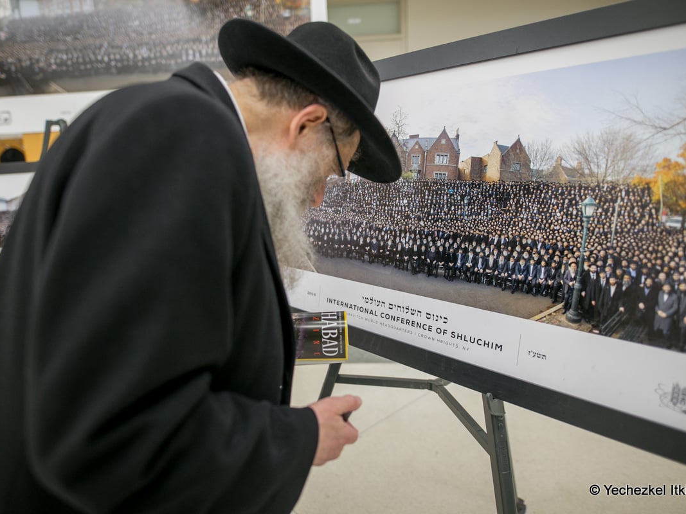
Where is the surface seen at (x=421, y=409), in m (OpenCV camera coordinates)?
(0.29, 0.57, 1.51)

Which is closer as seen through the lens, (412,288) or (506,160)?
(506,160)

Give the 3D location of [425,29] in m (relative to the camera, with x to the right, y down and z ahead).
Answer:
(0.71, -1.95, 3.47)

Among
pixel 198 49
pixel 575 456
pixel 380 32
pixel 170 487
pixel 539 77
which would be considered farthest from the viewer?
pixel 380 32

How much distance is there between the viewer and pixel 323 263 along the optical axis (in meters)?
1.15

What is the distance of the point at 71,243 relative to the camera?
1.28ft

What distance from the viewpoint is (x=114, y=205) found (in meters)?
0.40

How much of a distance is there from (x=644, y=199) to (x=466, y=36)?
11.0ft

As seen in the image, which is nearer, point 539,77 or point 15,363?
point 15,363

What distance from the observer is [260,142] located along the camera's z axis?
67 centimetres

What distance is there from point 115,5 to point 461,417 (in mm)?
2262

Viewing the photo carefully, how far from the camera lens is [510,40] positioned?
0.75m

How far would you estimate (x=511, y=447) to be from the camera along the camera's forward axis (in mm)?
1308

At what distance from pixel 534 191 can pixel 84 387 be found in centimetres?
77

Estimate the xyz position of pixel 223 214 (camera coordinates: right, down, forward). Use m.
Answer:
(-0.14, -0.05, 0.45)

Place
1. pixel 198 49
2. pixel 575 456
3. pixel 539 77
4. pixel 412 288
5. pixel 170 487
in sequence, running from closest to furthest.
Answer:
pixel 170 487 < pixel 539 77 < pixel 412 288 < pixel 575 456 < pixel 198 49

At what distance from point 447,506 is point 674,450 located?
1.97ft

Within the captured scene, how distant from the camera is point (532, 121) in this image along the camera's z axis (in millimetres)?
761

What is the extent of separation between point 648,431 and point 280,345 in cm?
59

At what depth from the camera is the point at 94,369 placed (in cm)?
38

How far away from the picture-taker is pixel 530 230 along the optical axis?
2.57 feet

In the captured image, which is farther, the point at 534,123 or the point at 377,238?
the point at 377,238

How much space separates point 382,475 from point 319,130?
999mm
